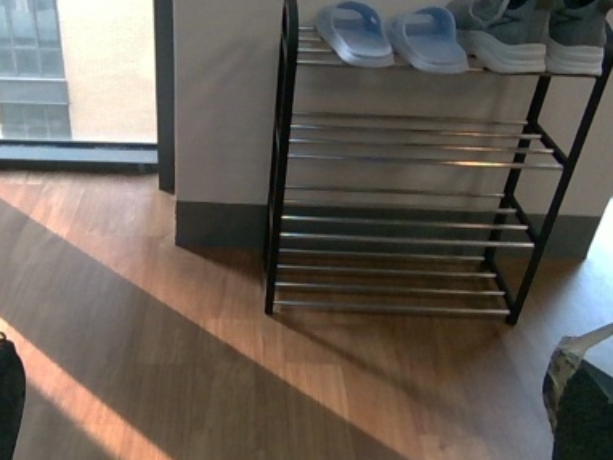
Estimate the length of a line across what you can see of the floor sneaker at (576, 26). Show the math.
True size ≈ 7.6 cm
Edges: (549, 23), (606, 31)
Size in the image = √((606 − 549)² + (31 − 23)²) = 58 px
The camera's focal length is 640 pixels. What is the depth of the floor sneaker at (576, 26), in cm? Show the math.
Distance from the camera = focal length × true size ÷ size in the image = 640 × 7.6 ÷ 58 = 83.9 cm
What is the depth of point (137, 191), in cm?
156.4
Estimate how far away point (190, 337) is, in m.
1.12
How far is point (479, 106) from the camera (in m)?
1.21
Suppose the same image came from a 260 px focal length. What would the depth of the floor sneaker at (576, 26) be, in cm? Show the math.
Distance from the camera = focal length × true size ÷ size in the image = 260 × 7.6 ÷ 58 = 34.1 cm
